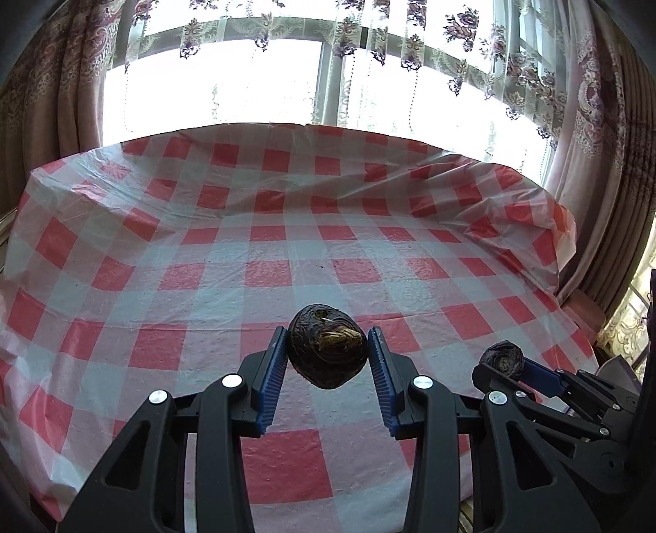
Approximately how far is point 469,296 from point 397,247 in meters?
0.145

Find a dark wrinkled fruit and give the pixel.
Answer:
(326, 351)

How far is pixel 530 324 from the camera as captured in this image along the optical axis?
27.2cm

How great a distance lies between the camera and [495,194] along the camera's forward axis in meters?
0.427

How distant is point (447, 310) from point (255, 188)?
1.334ft

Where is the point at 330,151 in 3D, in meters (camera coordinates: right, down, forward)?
(0.003, -0.274, 0.530)

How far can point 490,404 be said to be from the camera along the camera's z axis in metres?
0.059

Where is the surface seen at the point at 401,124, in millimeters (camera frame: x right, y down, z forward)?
(199, -412, 596)

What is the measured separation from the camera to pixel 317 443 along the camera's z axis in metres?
0.150

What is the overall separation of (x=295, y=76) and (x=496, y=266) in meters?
0.680

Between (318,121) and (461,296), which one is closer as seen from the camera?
(461,296)

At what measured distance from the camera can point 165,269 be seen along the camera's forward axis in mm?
289

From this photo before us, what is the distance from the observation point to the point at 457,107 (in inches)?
22.73

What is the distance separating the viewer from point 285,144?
1.641 ft

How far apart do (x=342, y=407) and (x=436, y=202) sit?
489 millimetres

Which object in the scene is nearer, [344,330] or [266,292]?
[344,330]

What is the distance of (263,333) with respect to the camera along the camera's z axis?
230mm

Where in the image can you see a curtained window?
(230, 82)

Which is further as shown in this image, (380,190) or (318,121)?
(318,121)
